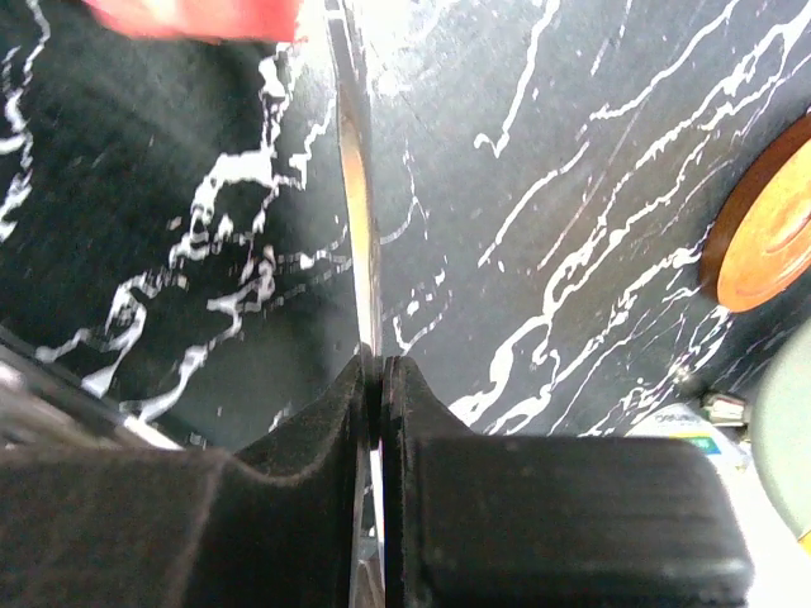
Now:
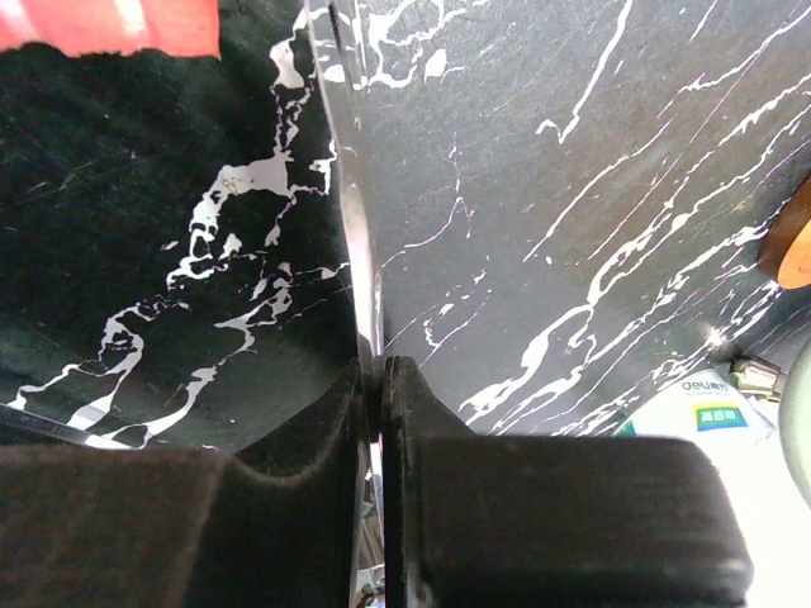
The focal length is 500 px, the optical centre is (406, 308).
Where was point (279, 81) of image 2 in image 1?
[265, 90]
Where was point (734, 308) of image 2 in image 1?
[689, 335]
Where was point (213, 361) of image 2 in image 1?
[204, 341]
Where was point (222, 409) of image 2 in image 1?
[211, 393]
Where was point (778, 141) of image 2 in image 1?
[688, 168]
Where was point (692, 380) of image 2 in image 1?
[664, 413]
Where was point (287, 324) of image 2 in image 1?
[270, 310]
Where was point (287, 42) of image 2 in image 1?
[271, 59]
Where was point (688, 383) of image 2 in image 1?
[661, 416]
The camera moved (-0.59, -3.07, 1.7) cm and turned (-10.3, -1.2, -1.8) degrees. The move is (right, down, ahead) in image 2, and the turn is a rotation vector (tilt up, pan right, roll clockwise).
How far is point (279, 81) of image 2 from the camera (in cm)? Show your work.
In image 1: (265, 90)
Lens distortion: small
With the camera's turn undone = (265, 90) rotated by (10.3, 1.2, 1.8) degrees = (271, -31)
Parallax in y = -31 - 81 = -112 px
Pixels from centre = -31 - 308 = -339 px
Depth = (focal length * move down - pixels from centre * move ahead) / parallax = (500 * (-3.07) - (-339) * 1.7) / (-112) = (-1535 - (-576.3)) / (-112) = -958.7 / (-112) = 8.6 cm
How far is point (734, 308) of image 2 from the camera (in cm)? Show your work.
In image 1: (689, 335)
Lens distortion: small
With the camera's turn undone = (689, 335) rotated by (10.3, 1.2, 1.8) degrees = (705, 254)
Parallax in y = 254 - 308 = -54 px
Pixels from centre = 254 - 308 = -54 px
Depth = (focal length * move down - pixels from centre * move ahead) / parallax = (500 * (-3.07) - (-54) * 1.7) / (-54) = (-1535 - (-91.8)) / (-54) = -1443.2 / (-54) = 26.7 cm
